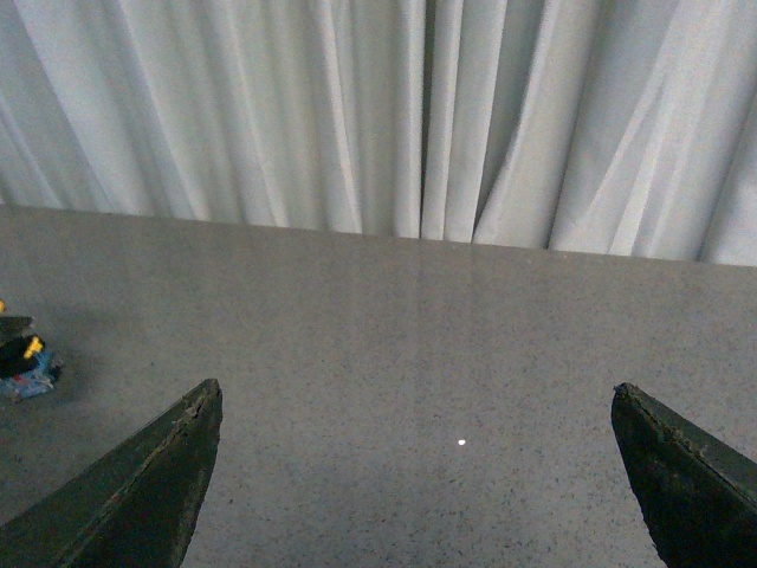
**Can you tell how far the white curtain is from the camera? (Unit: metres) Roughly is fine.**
0.51 m

